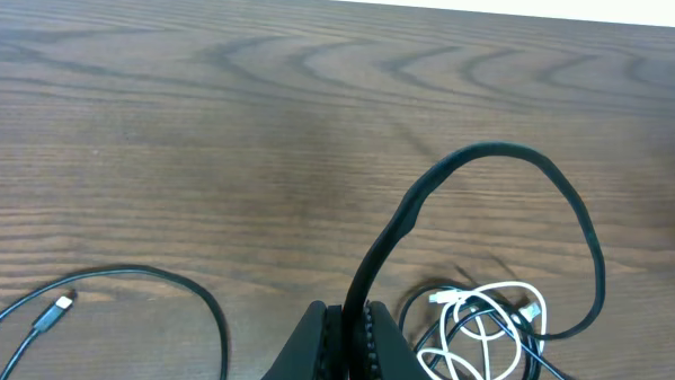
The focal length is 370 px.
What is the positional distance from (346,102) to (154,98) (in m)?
0.20

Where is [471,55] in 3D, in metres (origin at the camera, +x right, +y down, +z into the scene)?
(0.168, -0.168, 0.454)

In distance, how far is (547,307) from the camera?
1.125 feet

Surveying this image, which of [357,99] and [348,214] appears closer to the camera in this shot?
[348,214]

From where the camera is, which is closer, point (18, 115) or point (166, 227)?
point (166, 227)

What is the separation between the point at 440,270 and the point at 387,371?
30.1 centimetres

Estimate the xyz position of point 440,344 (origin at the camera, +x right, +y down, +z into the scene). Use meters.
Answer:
(0.091, 0.136, 0.318)

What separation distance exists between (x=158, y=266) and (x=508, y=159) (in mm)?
369

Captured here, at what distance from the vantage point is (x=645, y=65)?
1.606 feet

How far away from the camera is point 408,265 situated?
342mm

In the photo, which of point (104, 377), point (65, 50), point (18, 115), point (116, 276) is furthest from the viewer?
point (65, 50)

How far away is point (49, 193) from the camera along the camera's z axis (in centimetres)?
32.7

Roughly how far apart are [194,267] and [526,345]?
0.31m

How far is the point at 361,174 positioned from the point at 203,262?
0.556ft

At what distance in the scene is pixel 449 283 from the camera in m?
0.34

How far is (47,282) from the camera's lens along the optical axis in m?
0.30

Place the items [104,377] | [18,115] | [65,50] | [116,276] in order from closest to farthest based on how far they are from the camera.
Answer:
[104,377], [116,276], [18,115], [65,50]

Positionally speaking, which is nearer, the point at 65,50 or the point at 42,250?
the point at 42,250

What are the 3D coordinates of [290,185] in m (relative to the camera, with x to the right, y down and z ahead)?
(-0.046, -0.004, 0.358)

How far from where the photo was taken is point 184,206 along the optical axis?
338 millimetres

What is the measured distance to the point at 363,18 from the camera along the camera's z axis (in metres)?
0.46

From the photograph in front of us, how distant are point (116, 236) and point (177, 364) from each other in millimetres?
122

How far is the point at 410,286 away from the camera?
0.34 m
